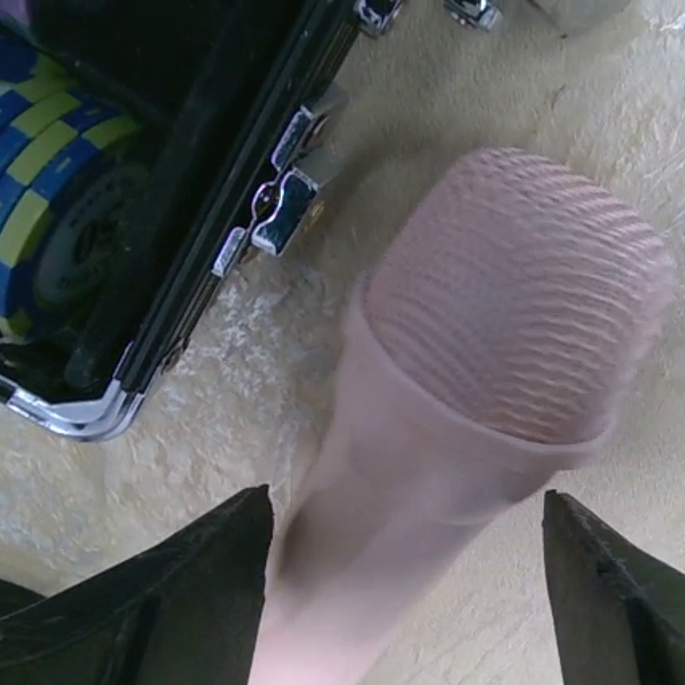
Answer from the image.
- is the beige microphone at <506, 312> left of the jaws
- nope
